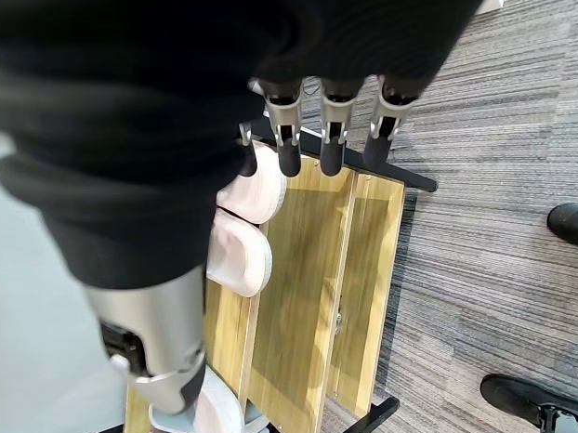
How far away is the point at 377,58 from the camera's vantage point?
0.066 m

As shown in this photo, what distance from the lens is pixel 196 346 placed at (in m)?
0.067

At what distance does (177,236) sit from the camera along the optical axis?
0.051 metres

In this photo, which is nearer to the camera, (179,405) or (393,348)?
(179,405)

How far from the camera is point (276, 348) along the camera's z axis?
54.9cm

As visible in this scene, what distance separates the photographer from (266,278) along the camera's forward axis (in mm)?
302

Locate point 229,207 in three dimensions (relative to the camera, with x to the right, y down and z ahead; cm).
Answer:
(-7.1, -1.1, 34.9)

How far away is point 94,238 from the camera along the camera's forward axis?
0.045 m

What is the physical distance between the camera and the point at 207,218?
59 mm

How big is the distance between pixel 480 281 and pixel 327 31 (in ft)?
2.106

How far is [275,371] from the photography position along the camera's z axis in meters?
0.548

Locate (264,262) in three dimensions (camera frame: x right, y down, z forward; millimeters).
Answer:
(-25, 48, 300)

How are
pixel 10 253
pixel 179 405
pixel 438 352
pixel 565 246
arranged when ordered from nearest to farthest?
pixel 179 405
pixel 10 253
pixel 565 246
pixel 438 352

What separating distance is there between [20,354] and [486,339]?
75.6 cm

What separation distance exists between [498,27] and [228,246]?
0.647m

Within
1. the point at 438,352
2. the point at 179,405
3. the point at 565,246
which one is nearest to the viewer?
the point at 179,405

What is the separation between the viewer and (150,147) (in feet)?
0.137

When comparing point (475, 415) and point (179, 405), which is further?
point (475, 415)

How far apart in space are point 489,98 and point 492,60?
7.0 centimetres

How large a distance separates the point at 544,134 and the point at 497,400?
0.466 m

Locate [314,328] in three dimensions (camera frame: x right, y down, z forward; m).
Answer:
(0.043, 0.190, 0.491)

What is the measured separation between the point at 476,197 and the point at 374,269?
235 mm
